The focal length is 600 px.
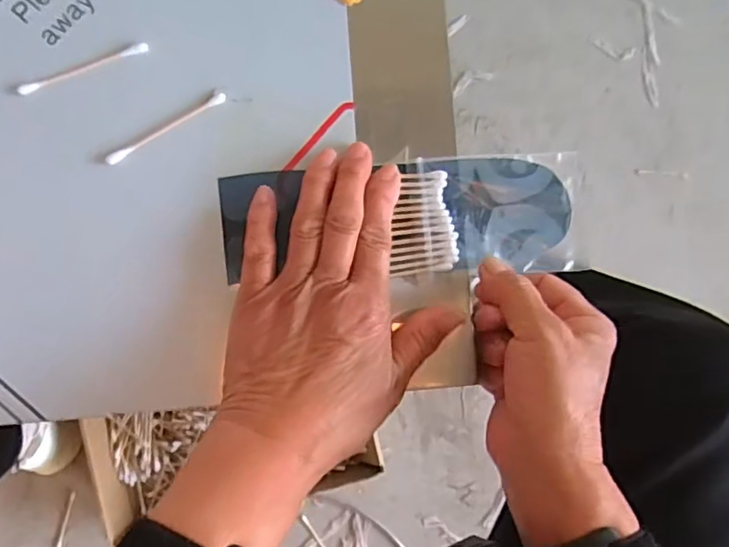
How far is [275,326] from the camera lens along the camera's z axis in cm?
29.6

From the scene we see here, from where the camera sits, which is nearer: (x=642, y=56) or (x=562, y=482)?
(x=562, y=482)

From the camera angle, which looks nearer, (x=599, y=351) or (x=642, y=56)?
(x=599, y=351)

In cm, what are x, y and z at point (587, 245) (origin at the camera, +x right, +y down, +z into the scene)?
(31.3, -3.9, 85.0)

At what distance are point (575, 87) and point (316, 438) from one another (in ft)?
2.452

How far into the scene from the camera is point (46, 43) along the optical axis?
1.064ft

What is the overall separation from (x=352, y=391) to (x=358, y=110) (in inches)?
6.12

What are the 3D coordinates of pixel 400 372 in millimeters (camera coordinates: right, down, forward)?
(18, 49, 302)

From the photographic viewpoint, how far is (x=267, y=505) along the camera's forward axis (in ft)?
0.840

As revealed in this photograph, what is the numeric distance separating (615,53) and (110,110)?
0.755 metres

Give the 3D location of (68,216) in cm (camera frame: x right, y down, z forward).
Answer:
(-15.8, -3.1, 31.8)

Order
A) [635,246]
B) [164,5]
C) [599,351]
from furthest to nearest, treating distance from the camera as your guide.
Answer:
[635,246]
[164,5]
[599,351]

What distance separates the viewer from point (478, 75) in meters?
0.841

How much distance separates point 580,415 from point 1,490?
0.710 m

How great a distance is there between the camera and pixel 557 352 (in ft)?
0.930

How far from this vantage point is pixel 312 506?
757mm

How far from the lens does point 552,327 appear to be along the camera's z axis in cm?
29.1

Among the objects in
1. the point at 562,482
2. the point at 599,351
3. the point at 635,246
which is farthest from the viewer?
the point at 635,246

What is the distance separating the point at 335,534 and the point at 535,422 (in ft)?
1.814

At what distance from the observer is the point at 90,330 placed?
0.319 metres

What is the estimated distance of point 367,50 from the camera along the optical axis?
34.0cm

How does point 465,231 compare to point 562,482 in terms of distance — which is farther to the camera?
point 465,231

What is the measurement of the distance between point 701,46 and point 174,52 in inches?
32.04
